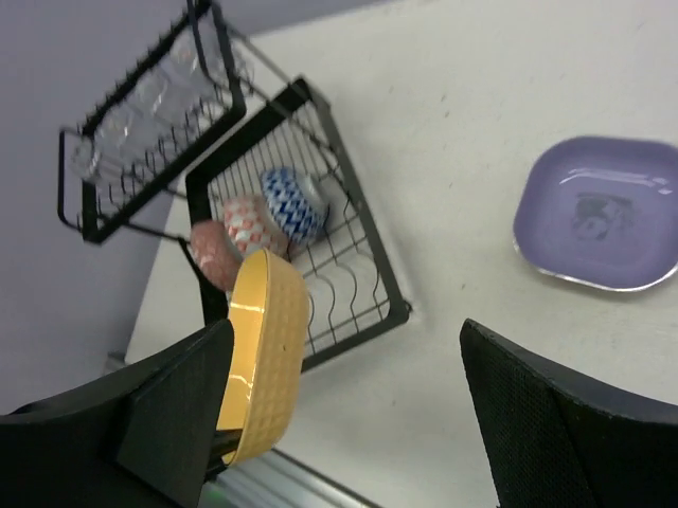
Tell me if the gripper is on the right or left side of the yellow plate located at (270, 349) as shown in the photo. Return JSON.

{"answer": "right"}

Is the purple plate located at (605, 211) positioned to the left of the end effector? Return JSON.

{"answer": false}

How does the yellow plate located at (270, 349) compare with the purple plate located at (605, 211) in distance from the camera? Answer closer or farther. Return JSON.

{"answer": "closer"}

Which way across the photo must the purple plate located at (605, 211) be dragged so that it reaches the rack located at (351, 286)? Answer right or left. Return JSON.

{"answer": "left"}

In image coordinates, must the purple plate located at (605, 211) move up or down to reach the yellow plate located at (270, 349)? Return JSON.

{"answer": "down"}

